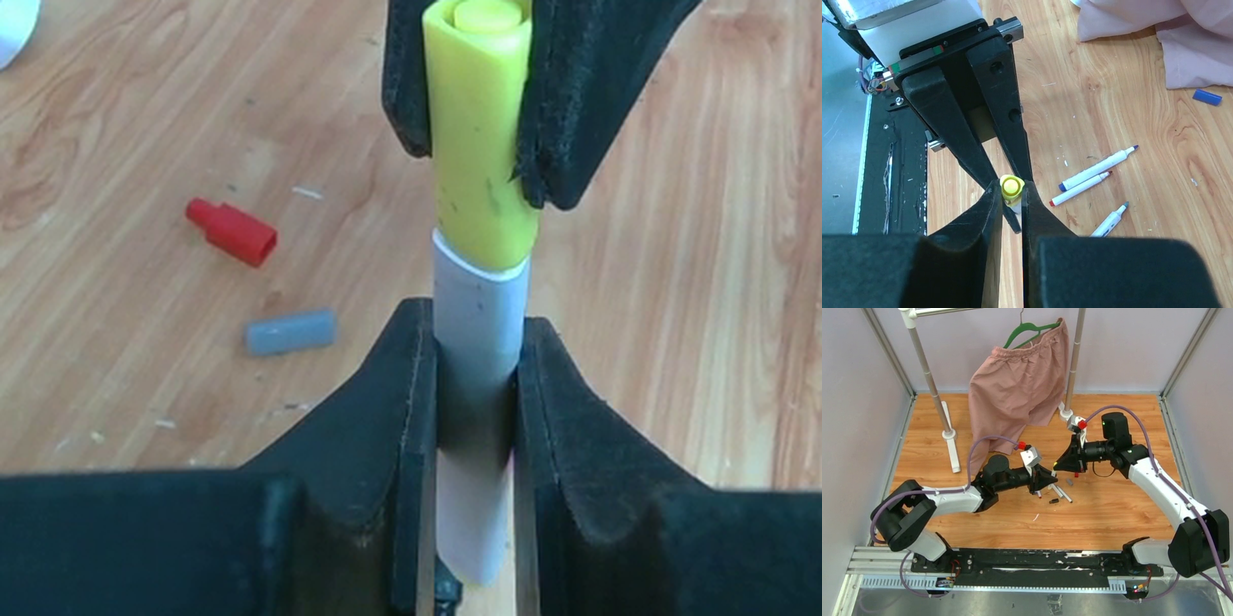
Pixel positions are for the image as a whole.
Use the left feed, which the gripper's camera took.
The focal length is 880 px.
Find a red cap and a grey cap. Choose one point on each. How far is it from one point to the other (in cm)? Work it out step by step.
Red cap: at (230, 230), depth ~ 31.9 cm
Grey cap: at (291, 330), depth ~ 30.4 cm
Difference across the image ~ 4.3 cm
Depth difference = 31.9 - 30.4 = 1.5 cm
Distance = sqrt(difference across the image**2 + depth difference**2) = sqrt(4.3**2 + 1.5**2) = 4.6 cm
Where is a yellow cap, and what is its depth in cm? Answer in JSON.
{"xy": [484, 113], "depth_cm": 8.9}
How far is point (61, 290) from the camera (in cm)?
30.3
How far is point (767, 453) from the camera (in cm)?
32.1
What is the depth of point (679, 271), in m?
0.361
